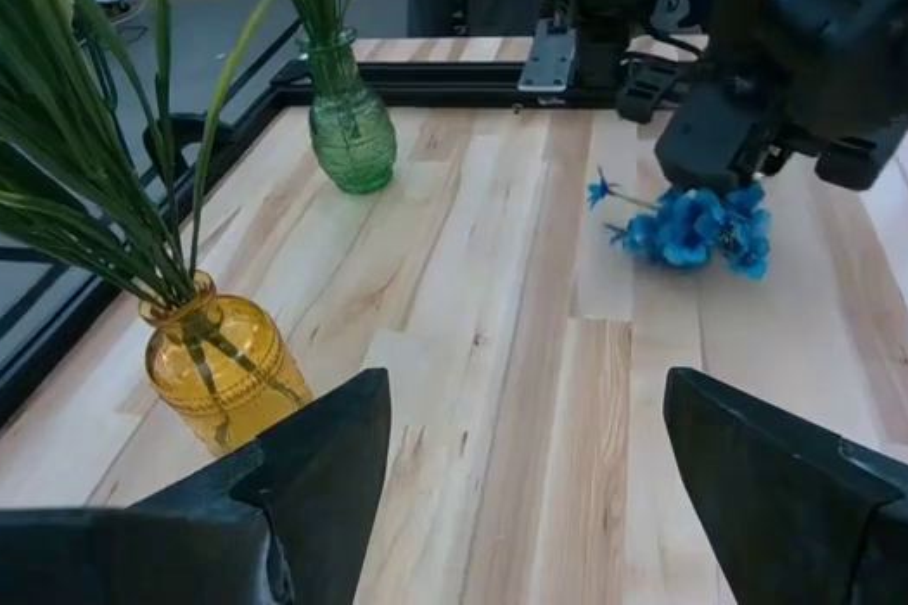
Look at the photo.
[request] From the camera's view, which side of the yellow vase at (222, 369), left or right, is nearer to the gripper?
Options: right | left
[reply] right
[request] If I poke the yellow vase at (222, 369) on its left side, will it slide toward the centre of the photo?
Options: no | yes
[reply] yes
